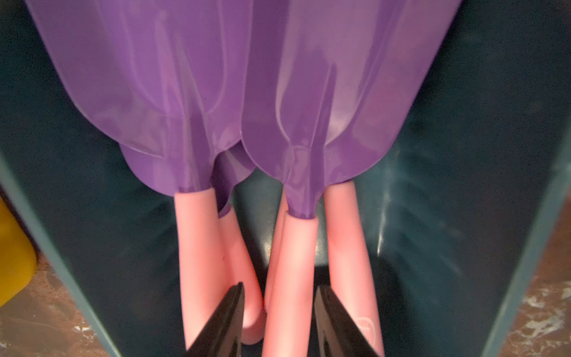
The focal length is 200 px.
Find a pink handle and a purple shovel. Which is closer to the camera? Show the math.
Pink handle: at (349, 264), depth ~ 10.0 cm
Purple shovel: at (342, 57), depth ~ 7.4 cm
Compare the depths: 7.4 < 10.0
Closer to the camera: purple shovel
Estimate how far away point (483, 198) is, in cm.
7.0
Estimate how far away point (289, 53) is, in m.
0.075
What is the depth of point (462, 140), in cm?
7.7
